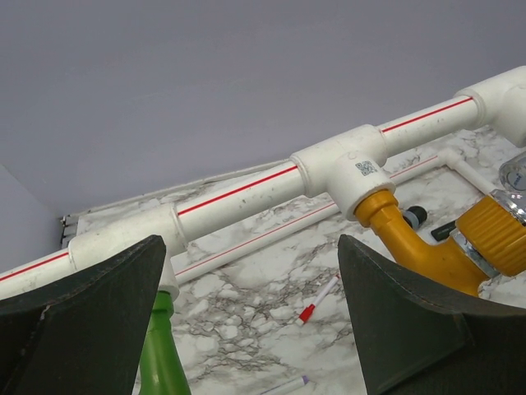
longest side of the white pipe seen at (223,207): 82 millimetres
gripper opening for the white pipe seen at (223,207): 22 millimetres
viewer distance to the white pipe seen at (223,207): 203 millimetres
